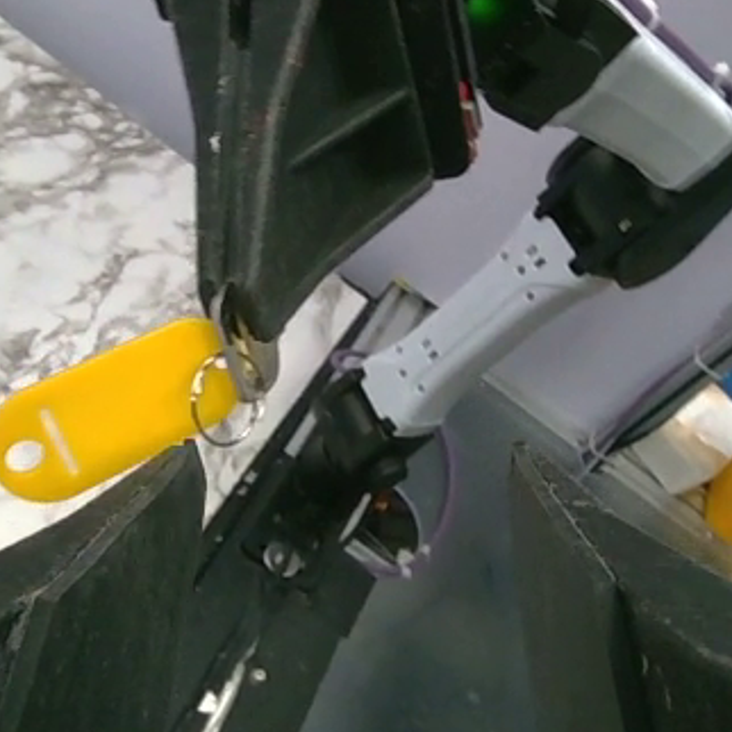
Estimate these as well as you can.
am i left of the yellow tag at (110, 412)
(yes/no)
No.

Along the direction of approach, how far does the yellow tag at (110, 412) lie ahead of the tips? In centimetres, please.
Estimated 1.0 centimetres.

